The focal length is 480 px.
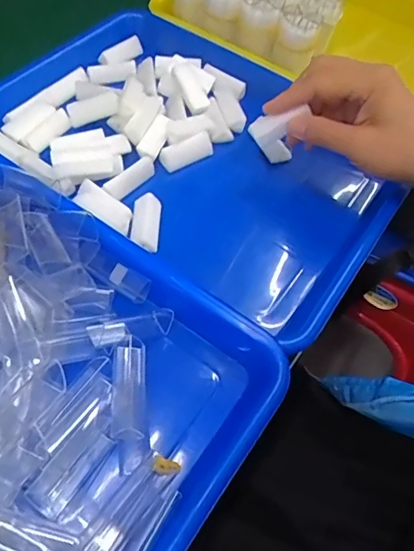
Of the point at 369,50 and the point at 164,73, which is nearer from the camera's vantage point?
the point at 164,73

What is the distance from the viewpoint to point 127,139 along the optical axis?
0.394 meters

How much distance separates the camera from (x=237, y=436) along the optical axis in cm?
29.6

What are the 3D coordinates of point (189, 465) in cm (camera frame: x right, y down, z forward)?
(-1.0, 11.3, 28.9)

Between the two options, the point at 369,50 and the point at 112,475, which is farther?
the point at 369,50

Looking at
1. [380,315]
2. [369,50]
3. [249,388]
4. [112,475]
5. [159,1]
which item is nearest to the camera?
[112,475]

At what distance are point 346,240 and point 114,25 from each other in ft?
1.026

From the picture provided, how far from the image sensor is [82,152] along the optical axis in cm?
35.9

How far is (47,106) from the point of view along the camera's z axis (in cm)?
41.0

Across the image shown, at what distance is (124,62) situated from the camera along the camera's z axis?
459mm

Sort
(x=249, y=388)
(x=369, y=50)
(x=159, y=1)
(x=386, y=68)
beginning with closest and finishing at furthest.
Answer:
(x=249, y=388), (x=386, y=68), (x=159, y=1), (x=369, y=50)

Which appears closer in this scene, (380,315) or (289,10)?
(289,10)

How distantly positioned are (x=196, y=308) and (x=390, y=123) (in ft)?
0.584

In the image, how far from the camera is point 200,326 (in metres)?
0.315

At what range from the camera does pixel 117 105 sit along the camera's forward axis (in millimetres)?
399

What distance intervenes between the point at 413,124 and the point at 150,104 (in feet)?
0.698

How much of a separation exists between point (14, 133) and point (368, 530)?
409mm

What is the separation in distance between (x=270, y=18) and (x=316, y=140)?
17.7cm

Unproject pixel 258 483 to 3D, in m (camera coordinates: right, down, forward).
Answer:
(0.040, 0.162, 0.382)

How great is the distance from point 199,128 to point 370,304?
45.2 centimetres

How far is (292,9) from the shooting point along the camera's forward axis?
459 mm

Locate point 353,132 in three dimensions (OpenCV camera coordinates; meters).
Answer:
(0.101, -0.099, 0.336)

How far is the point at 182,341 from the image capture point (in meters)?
0.316
